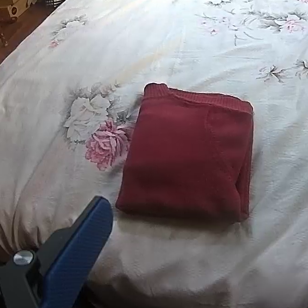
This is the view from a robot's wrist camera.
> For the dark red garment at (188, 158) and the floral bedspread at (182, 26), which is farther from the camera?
The floral bedspread.
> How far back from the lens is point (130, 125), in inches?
25 in.
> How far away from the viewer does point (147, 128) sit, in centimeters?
57 cm.
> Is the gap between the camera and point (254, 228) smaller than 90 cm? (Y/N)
Y.
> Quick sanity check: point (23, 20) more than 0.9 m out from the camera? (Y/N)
Y.
